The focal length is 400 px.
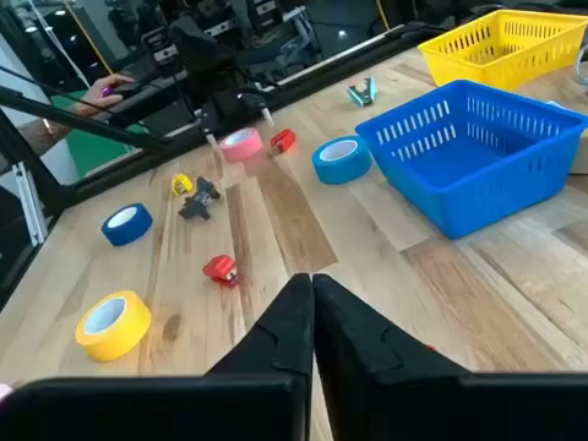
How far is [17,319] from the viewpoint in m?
0.45

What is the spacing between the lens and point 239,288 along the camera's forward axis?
34.8 centimetres

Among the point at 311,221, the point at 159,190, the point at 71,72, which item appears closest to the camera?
the point at 311,221

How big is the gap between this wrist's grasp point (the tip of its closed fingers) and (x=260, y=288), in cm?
23.4

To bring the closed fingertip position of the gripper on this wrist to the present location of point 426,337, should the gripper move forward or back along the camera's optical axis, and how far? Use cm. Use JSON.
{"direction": "forward", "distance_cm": 13.4}

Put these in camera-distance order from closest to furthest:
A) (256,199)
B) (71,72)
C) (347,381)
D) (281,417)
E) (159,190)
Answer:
1. (281,417)
2. (347,381)
3. (256,199)
4. (159,190)
5. (71,72)

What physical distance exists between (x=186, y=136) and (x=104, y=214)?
0.683ft

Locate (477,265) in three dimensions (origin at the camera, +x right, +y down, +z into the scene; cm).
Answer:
(12.5, 3.1, 27.4)

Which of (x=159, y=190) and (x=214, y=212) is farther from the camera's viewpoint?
(x=159, y=190)

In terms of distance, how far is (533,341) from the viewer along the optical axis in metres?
0.22

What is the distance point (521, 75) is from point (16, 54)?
4.14 meters

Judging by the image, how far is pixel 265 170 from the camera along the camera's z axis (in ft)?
1.74

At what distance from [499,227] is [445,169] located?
0.10 metres

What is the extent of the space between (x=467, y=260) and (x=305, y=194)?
19.9 centimetres

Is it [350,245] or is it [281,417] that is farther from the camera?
[350,245]

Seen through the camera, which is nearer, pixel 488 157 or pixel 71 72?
pixel 488 157

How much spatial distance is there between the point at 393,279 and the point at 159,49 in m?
0.42

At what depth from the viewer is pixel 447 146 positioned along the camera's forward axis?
1.309 feet

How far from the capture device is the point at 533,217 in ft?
0.95

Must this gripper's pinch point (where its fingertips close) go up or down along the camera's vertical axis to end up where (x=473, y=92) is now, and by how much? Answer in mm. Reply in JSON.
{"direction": "up", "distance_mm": 134}

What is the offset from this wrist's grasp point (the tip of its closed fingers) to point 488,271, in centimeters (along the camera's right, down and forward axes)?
(12.3, 1.5, 15.7)

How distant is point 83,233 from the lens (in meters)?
0.59

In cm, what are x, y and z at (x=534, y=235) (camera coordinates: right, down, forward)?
(16.5, 1.1, 27.6)

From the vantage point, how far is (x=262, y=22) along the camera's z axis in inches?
21.90

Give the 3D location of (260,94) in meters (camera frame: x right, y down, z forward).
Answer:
(-0.063, -0.231, 0.724)

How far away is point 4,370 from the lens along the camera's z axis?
1.240 feet

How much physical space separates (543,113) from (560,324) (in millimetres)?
150
